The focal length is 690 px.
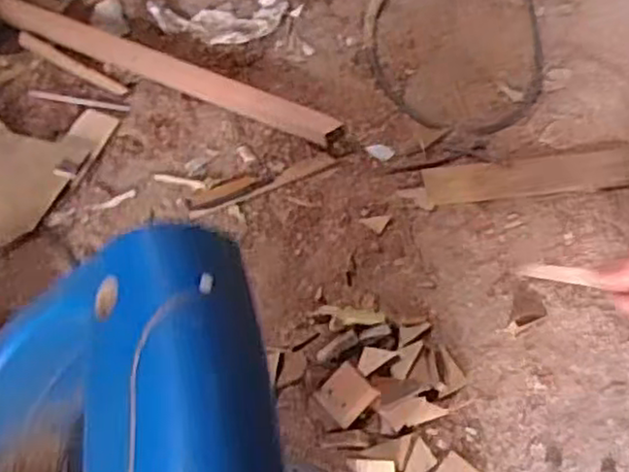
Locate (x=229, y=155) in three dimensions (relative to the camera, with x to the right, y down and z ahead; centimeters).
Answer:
(-7.6, -7.2, 61.9)

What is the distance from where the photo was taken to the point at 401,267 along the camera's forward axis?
565 mm

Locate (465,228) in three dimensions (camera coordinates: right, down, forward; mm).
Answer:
(127, -6, 582)

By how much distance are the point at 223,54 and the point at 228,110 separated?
0.07m

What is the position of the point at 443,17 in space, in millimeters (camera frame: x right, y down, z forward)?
(129, -219, 696)

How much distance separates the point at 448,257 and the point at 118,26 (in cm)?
40.5

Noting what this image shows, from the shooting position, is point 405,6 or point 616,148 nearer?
point 616,148

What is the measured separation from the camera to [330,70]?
66.7cm

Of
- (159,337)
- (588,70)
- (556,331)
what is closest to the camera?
(159,337)

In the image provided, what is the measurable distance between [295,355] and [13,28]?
44.7 centimetres

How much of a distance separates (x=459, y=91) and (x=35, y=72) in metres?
0.41

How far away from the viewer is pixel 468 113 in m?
0.64

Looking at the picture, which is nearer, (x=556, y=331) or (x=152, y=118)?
(x=556, y=331)

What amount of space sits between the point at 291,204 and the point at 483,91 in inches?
8.61

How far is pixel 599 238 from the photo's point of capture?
0.57 m

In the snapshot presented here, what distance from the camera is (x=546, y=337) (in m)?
0.53

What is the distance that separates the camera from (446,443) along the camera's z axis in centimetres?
48.8

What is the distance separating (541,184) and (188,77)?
1.087 ft

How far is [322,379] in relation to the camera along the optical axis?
0.50m

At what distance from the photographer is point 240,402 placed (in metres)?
0.14

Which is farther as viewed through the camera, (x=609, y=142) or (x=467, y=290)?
(x=609, y=142)

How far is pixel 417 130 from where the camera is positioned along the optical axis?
0.63 m

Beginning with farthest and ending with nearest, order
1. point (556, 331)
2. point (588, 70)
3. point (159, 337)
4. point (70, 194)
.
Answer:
point (588, 70)
point (70, 194)
point (556, 331)
point (159, 337)
